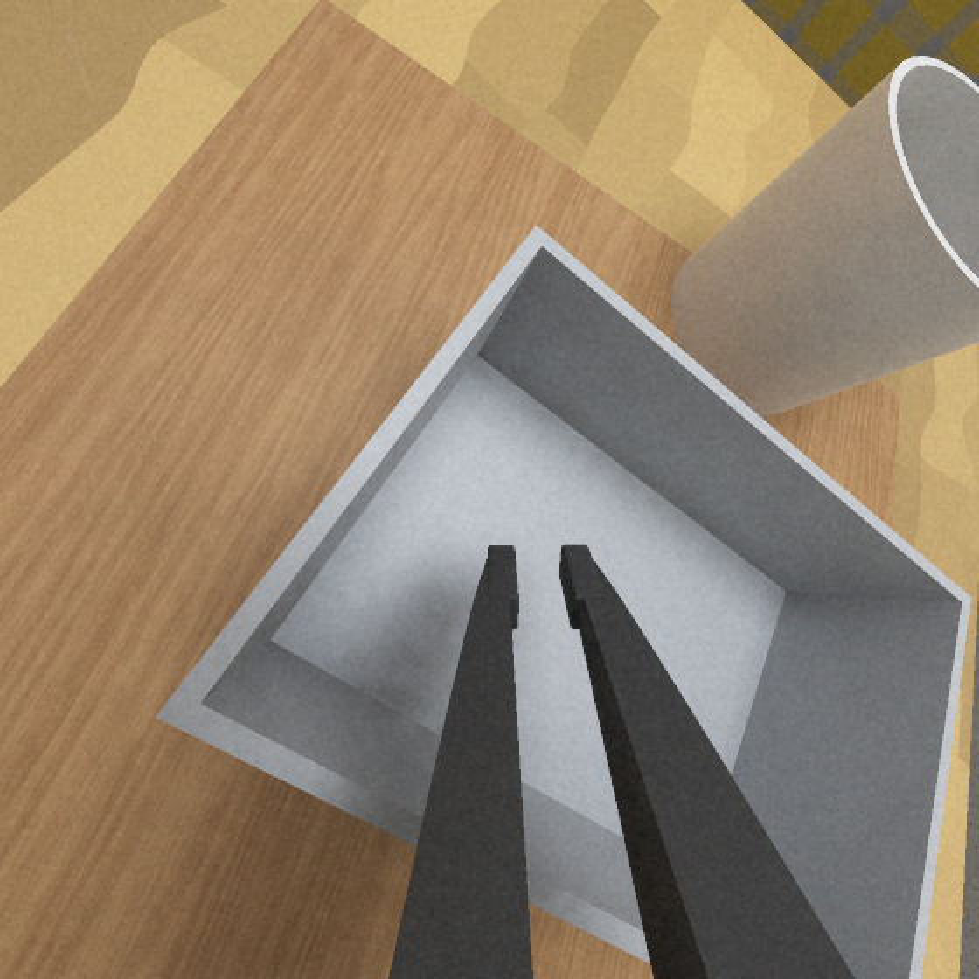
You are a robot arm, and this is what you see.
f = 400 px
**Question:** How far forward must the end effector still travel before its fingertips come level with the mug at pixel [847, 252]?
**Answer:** Approximately 59mm.

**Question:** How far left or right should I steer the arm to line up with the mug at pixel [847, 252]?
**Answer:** Best guess: 92mm right.

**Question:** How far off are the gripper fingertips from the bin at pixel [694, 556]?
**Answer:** Close to 88mm.

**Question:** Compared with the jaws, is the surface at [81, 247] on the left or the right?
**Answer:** Looks like left.

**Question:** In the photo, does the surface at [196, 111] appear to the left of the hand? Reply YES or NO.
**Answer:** YES

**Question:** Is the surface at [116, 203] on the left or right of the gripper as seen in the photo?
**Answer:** The answer is left.

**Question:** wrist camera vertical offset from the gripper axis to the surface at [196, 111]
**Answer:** Offset is 105mm up.

